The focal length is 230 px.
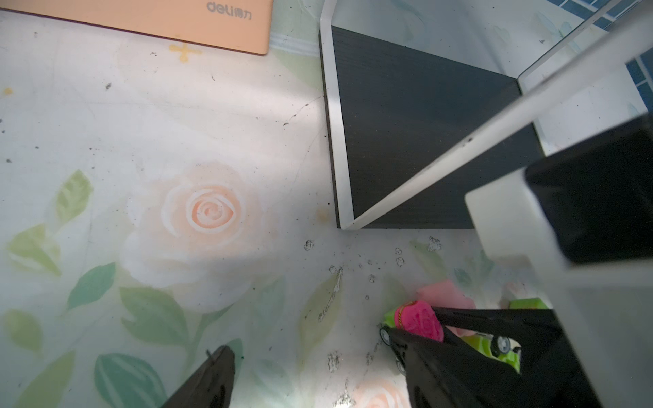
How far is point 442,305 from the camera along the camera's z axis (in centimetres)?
19.4

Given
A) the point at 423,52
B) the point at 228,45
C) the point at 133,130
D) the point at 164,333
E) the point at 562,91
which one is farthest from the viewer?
the point at 423,52

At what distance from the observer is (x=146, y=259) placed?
141 mm

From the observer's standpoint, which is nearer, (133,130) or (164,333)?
(164,333)

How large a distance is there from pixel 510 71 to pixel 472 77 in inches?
4.10

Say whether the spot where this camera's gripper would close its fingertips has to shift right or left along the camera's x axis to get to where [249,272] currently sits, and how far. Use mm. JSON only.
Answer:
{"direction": "left", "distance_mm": 47}

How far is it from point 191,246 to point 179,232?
0.47 inches

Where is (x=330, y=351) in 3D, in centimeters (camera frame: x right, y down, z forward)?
(0.8, 8.6, 15.8)

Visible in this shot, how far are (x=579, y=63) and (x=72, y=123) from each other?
0.810 ft

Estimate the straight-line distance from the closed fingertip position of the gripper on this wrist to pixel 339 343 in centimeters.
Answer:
7.5

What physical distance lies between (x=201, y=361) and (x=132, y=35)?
22.5 cm

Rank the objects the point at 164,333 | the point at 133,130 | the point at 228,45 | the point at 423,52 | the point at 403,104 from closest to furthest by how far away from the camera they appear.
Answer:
the point at 164,333 < the point at 133,130 < the point at 228,45 < the point at 403,104 < the point at 423,52

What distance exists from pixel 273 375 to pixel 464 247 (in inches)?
7.72

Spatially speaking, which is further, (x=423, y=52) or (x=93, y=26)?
(x=423, y=52)

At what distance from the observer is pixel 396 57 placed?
0.804ft

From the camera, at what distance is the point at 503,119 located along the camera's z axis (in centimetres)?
8.3

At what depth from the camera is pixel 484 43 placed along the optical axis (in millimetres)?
326

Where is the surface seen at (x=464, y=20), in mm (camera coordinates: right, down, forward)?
(208, -264, 325)

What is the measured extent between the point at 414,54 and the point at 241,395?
33.4cm

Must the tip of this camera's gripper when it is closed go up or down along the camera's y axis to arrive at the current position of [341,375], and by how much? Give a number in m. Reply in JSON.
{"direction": "down", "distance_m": 0.050}

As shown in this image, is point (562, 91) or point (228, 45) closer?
point (562, 91)

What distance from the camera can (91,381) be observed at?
11.9 cm

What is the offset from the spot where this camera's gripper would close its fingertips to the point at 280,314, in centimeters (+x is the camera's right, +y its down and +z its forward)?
(-2.6, 1.0, 6.0)

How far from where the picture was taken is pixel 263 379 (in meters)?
0.14

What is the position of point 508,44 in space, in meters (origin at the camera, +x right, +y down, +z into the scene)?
(0.288, -0.248, 0.347)

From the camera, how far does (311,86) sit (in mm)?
214

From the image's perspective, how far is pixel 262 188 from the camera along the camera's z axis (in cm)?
17.4
